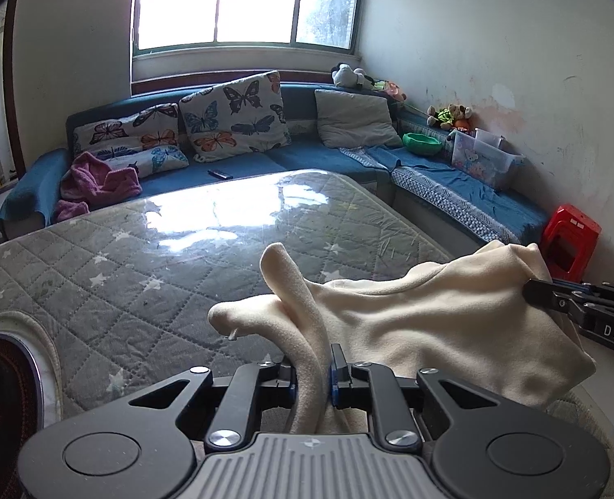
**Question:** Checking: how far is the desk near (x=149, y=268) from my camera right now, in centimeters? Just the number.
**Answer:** 31

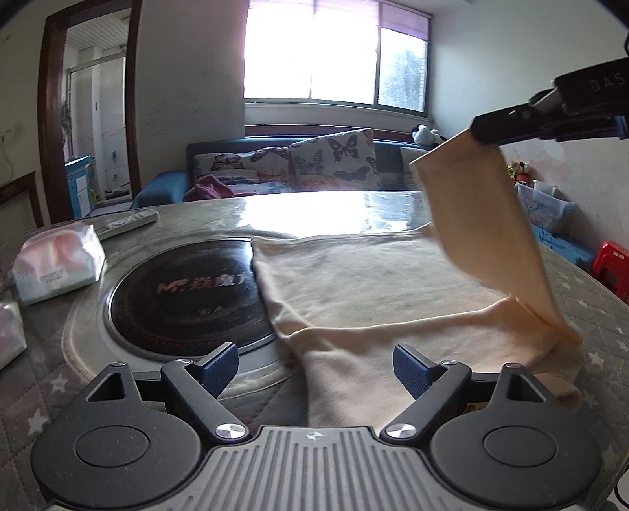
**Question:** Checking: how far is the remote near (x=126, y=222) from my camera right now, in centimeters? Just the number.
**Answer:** 43

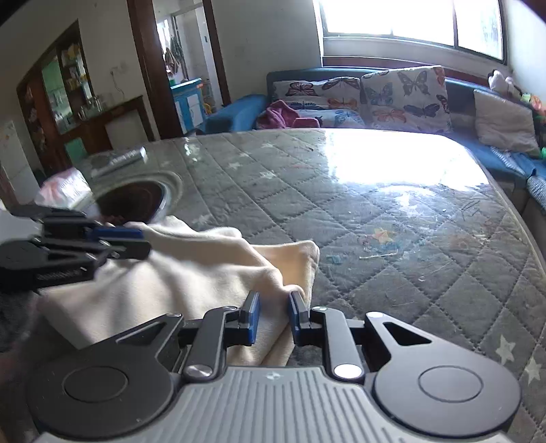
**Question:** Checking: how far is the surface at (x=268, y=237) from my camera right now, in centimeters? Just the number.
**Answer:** 25

